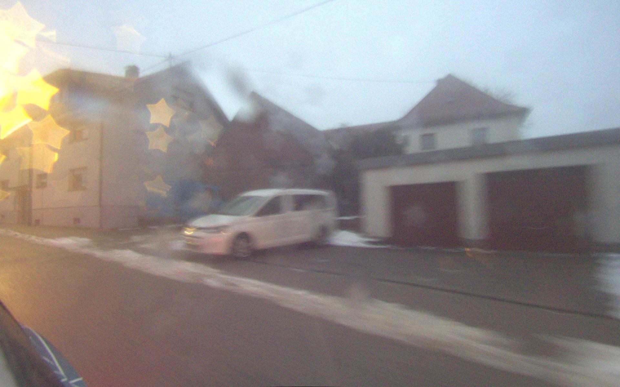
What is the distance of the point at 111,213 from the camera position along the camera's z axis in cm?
1687

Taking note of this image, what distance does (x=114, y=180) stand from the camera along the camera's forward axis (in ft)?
56.0

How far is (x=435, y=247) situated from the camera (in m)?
9.76

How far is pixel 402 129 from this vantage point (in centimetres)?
2365

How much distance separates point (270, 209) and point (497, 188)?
6.28 m

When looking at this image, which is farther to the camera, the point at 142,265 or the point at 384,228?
the point at 142,265

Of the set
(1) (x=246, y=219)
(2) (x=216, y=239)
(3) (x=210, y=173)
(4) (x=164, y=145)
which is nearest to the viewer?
(2) (x=216, y=239)

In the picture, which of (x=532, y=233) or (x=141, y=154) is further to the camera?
(x=141, y=154)

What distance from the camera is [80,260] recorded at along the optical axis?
8.27 meters

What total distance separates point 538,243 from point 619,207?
1772 millimetres

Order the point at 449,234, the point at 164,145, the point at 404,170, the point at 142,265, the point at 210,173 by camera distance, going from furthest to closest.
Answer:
the point at 210,173
the point at 164,145
the point at 142,265
the point at 404,170
the point at 449,234

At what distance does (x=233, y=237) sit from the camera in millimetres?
7657

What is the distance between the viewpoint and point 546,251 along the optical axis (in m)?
8.15

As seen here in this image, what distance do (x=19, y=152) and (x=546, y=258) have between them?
29381 mm

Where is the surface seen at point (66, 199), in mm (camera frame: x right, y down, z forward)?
(-13688, 377, 18481)

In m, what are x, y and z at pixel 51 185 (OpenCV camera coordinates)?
(-15.29, -0.40, 19.39)

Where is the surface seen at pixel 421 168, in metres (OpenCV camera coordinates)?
(3.58, -0.72, 9.90)

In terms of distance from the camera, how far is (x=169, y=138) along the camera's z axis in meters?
20.3

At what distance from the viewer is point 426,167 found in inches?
387

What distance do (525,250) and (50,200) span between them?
23.7m

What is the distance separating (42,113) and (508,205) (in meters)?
29.1

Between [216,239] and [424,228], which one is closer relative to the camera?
[216,239]

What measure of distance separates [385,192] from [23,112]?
2575 cm
